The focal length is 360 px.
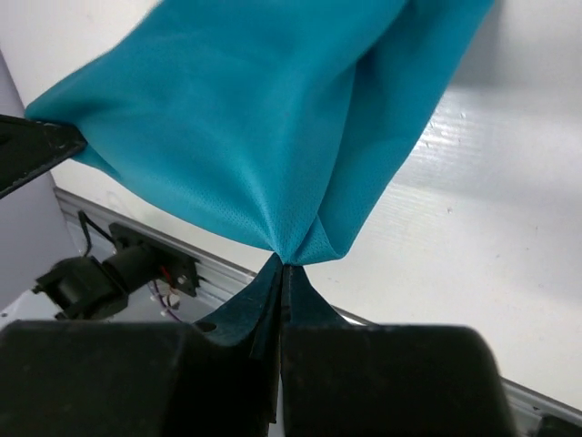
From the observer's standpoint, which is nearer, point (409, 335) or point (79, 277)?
point (409, 335)

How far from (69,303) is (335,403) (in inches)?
19.70

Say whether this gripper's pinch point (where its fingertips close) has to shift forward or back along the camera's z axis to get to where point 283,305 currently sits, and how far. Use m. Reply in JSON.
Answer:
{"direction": "back", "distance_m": 0.059}

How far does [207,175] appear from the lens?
0.541 ft

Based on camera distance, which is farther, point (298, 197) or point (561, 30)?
point (561, 30)

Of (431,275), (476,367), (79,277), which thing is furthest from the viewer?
(79,277)

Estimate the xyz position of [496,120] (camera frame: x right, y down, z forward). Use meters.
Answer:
(0.118, -0.057, 0.210)

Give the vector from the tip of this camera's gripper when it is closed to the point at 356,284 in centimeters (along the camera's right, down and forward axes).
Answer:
(5.9, 4.5, 18.4)

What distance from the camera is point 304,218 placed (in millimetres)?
136

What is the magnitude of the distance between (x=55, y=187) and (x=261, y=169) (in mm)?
701

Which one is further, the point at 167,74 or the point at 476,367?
the point at 167,74

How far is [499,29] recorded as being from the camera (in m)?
0.19

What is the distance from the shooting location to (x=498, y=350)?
277 mm

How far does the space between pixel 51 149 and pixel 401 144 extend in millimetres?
202

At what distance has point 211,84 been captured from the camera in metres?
0.19

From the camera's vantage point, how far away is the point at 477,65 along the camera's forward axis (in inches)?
8.00

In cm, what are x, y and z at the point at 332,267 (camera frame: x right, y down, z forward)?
(3.2, 4.8, 34.1)

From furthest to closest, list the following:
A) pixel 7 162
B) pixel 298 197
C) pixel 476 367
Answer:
pixel 7 162 > pixel 298 197 > pixel 476 367

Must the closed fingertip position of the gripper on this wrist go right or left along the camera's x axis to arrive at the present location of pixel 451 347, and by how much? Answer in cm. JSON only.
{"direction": "right", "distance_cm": 1.9}

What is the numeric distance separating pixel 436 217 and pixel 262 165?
0.521 ft

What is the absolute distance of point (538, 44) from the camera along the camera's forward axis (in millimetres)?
184

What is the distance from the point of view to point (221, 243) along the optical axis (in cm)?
43.1

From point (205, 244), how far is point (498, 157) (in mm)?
343

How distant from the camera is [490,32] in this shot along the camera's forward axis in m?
0.19

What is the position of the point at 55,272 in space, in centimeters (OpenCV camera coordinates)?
(-30.3, 7.0, 44.2)

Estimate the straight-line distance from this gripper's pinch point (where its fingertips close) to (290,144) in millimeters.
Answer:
49

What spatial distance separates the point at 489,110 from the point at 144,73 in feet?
0.66
